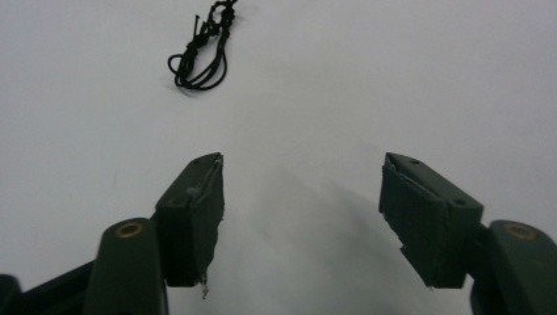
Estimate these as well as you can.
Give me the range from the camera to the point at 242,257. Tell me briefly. That's 4.6 in.
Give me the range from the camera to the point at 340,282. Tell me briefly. That's 4.4 in.
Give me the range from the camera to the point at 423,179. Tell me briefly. That's 3.0 in.
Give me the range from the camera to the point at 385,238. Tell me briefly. That's 4.6 in.
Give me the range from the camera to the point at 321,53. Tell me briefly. That's 6.4 in.
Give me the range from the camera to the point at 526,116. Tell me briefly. That's 5.4 in.
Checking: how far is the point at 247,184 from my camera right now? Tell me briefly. I'd say 5.1 in.
